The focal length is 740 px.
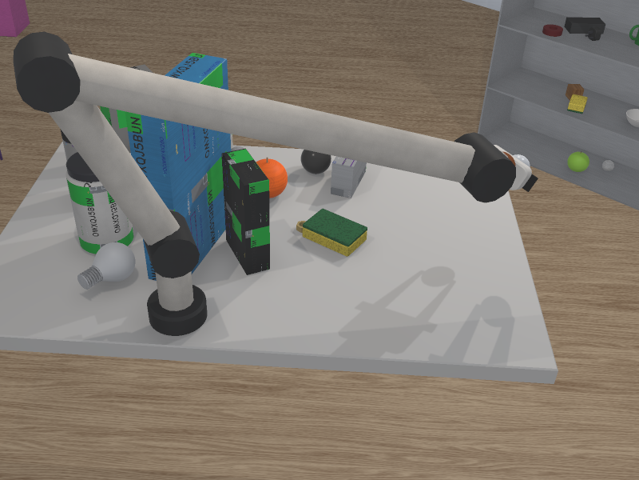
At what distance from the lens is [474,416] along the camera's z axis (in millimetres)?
1940

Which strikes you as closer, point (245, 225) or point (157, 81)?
point (157, 81)

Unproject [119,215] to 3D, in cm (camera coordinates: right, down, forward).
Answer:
(-30.8, -3.8, 113.8)

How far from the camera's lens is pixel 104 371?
2.022 meters

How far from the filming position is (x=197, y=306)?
3.384 ft

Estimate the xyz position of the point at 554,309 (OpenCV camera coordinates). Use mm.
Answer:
(729, 214, 2286)

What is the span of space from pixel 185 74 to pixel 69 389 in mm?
1222

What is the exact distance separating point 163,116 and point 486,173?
1.269 ft

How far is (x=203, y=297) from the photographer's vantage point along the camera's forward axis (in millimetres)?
1047

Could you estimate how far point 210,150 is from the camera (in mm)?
1102

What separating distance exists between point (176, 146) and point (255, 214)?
0.159m

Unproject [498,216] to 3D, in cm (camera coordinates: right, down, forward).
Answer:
(31.3, -4.1, 129.2)

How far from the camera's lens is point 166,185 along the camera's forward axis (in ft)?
3.299

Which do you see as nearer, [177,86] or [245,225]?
[177,86]

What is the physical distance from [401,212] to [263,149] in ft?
1.065

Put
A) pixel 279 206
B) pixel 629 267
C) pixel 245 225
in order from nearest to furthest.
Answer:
pixel 245 225
pixel 279 206
pixel 629 267

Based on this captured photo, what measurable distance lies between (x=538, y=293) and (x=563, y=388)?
1.302 ft

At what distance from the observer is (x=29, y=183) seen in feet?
9.013

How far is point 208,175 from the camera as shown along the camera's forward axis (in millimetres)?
1117

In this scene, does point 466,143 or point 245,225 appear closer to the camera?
point 466,143

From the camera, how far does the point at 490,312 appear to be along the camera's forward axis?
1093 millimetres

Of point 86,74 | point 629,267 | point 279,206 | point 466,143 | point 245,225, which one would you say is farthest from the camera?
point 629,267

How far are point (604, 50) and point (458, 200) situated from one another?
1606 millimetres
